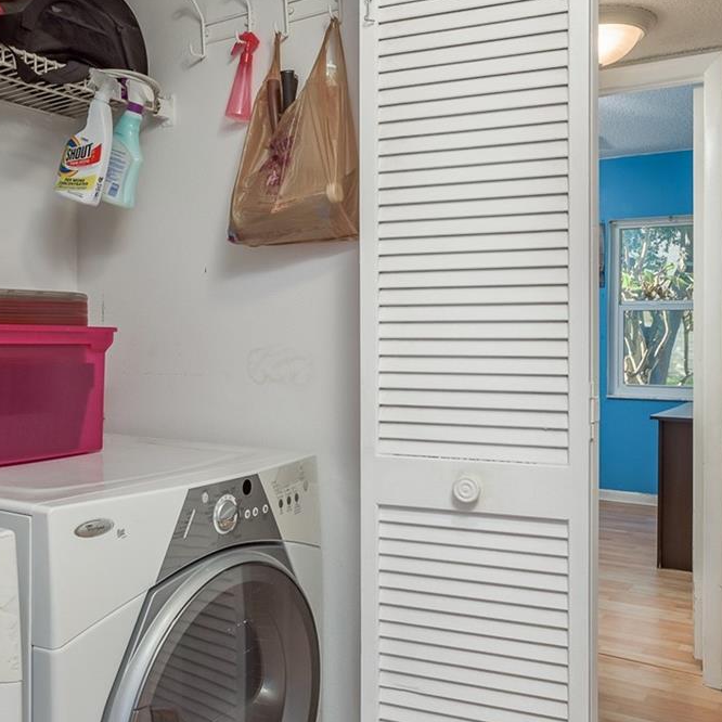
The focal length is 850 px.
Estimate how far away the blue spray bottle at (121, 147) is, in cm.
189.1
